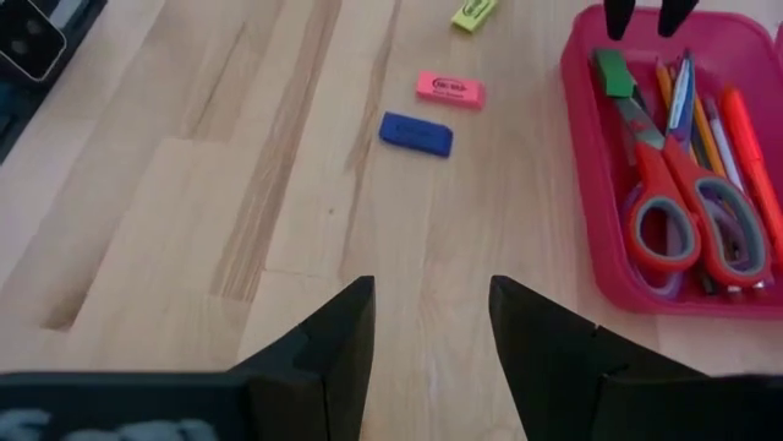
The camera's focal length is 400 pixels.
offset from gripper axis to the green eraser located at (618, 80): Right 0.150 metres, up 0.053 metres.
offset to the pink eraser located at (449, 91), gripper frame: Right 0.029 metres, up 0.045 metres, forward 0.206 metres.
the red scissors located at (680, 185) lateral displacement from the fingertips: Right 0.164 metres.
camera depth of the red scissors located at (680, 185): 0.240 metres.
